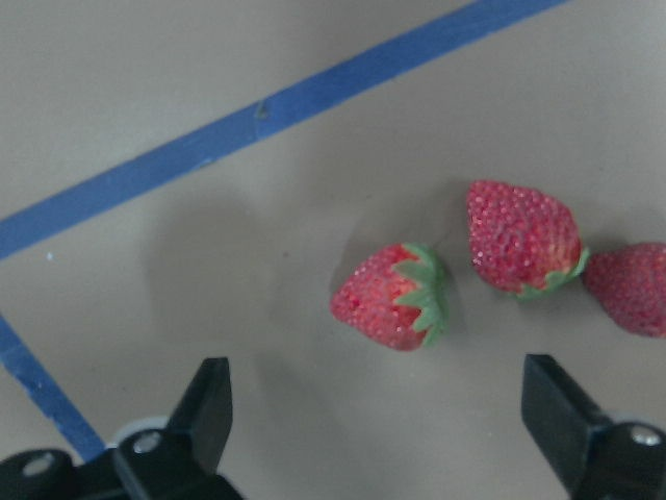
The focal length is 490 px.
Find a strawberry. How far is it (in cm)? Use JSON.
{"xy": [391, 299], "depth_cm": 13.5}
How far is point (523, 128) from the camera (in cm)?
15.1
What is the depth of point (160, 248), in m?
0.14
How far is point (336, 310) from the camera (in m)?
0.15
